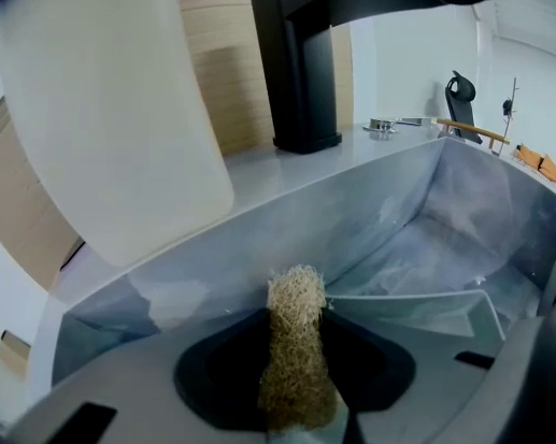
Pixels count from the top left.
[request] The point at (362, 277) and the point at (368, 156): which one is nearer to the camera?
[reply] point at (368, 156)
[request] The point at (393, 228) and the point at (356, 159): which one is nearer to the camera?
[reply] point at (356, 159)
[request] The point at (214, 91) and the point at (423, 316): which one is nearer to the camera?
[reply] point at (423, 316)
[request] If I'm looking through this camera, how far away is the point at (395, 135) (cm)? Roughly is fine.
[reply] 15
[request] how far apart the point at (423, 316) and the point at (356, 159)
I need it in cm. Roughly is fine.
[reply] 16
